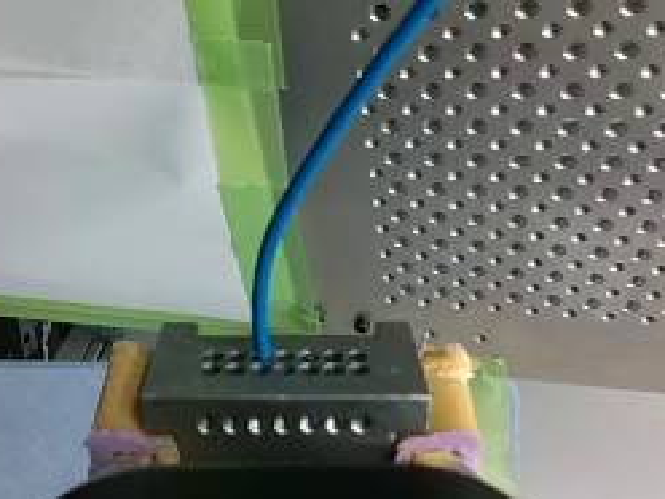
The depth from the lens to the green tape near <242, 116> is 16.0 inches.
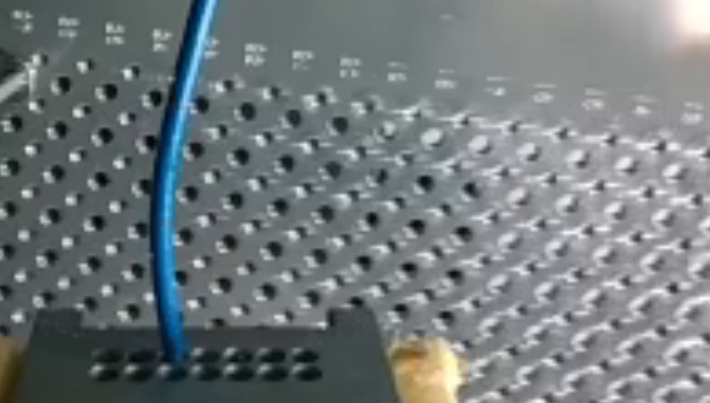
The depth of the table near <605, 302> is 19.6 inches.
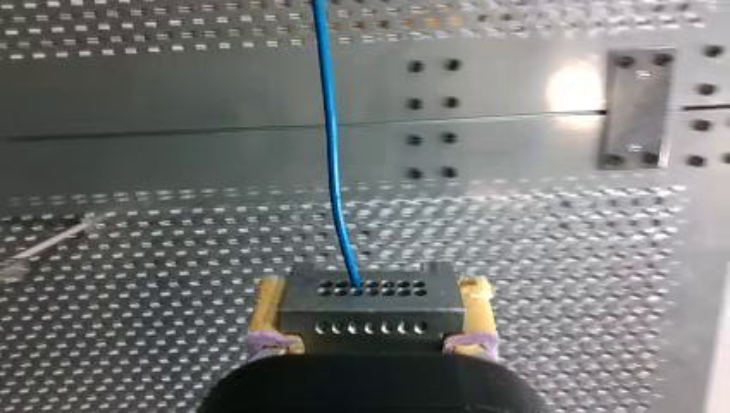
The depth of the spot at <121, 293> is 19.5 inches.
